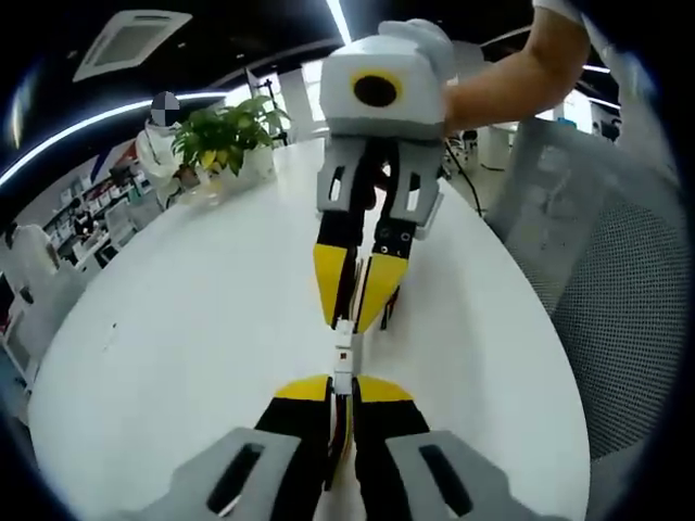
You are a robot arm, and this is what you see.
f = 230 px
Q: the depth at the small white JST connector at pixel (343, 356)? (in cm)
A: 13.1 centimetres
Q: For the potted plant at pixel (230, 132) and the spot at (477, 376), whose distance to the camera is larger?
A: the potted plant at pixel (230, 132)
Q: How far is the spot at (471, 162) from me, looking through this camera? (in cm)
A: 315.4 centimetres
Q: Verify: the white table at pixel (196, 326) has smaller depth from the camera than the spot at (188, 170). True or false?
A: true
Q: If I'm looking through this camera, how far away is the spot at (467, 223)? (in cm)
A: 28.3 centimetres
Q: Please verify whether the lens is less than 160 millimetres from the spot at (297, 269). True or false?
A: false
